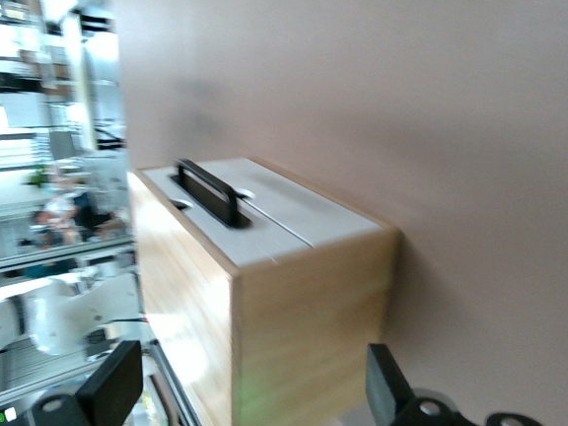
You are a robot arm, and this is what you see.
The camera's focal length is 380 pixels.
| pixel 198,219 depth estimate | 416 mm |
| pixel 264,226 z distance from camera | 407 mm |
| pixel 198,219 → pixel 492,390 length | 339 mm |
